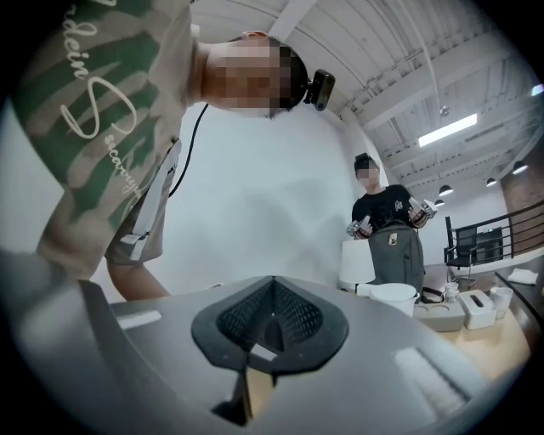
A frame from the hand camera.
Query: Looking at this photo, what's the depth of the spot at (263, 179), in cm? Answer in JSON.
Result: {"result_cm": 70.1}
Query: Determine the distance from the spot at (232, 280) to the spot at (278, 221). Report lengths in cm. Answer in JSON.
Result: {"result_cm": 37.0}
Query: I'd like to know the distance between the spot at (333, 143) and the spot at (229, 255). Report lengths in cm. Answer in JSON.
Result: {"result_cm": 151.5}
